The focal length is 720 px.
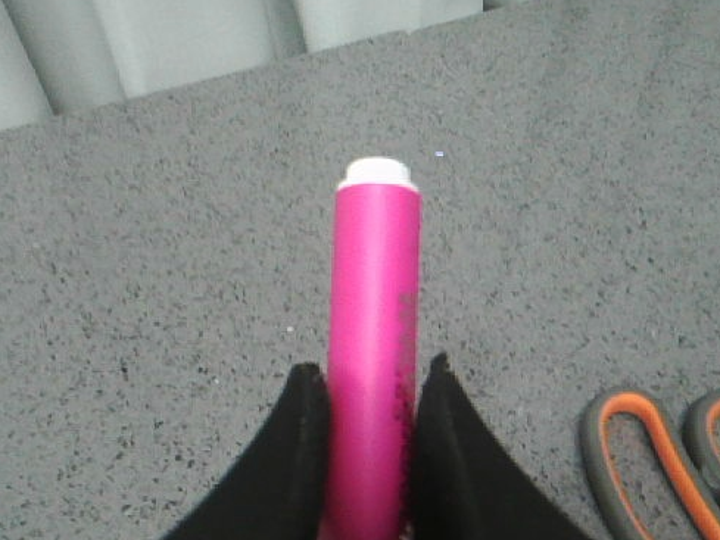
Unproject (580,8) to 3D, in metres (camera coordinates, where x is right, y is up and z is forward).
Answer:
(0.149, 0.177, 0.478)

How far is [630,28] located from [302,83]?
218 millimetres

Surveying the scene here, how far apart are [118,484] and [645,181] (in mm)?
273

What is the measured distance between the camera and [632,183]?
0.358m

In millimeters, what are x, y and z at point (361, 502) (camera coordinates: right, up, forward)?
(0, -32, 104)

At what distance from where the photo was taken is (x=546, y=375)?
0.931 feet

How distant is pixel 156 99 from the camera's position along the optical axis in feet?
1.349

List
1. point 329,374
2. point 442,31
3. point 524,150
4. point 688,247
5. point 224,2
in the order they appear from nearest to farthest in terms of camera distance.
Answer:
point 329,374 → point 688,247 → point 524,150 → point 224,2 → point 442,31

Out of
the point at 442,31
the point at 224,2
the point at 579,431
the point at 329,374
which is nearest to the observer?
the point at 329,374

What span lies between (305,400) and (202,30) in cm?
35.1

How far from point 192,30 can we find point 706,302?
0.976ft

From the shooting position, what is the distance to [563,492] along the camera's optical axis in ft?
0.828

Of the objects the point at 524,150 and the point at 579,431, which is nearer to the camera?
the point at 579,431

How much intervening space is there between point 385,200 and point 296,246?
0.222 m

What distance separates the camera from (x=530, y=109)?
402 mm

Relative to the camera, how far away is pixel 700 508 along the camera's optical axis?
0.237m

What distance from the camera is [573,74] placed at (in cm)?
42.5

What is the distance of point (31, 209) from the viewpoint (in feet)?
1.149

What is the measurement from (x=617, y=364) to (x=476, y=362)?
2.17 inches

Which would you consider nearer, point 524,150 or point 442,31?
point 524,150

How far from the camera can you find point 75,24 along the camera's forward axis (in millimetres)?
384

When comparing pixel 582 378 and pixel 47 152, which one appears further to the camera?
pixel 47 152

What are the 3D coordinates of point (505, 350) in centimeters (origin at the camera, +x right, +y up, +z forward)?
(5.8, -3.2, 29.2)
